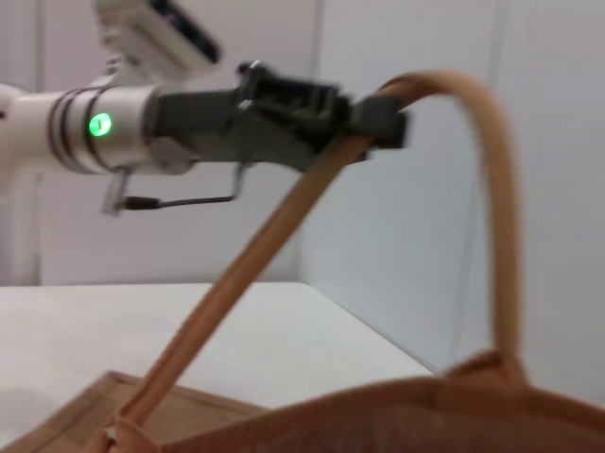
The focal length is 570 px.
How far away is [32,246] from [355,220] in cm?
48.9

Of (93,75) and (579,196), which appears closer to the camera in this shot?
(579,196)

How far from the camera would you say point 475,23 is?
63.4 centimetres

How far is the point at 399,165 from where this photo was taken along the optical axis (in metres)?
0.763

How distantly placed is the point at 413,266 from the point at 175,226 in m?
0.412

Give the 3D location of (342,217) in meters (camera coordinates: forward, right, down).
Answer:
(0.898, 0.053, -0.016)

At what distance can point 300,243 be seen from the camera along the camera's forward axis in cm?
103.6

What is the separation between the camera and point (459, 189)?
0.655 meters

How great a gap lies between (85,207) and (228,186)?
0.727ft

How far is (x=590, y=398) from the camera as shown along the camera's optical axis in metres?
0.502

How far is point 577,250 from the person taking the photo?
20.25 inches

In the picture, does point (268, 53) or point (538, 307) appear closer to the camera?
point (538, 307)

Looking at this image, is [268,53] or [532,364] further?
[268,53]

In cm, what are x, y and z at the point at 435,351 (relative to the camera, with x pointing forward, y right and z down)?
(69.2, 15.2, 14.9)

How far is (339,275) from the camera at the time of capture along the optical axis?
2.975ft

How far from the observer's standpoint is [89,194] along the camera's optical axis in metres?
0.885

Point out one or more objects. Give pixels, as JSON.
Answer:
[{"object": "raised handle", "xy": [492, 209]}]

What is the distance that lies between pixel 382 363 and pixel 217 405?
232mm
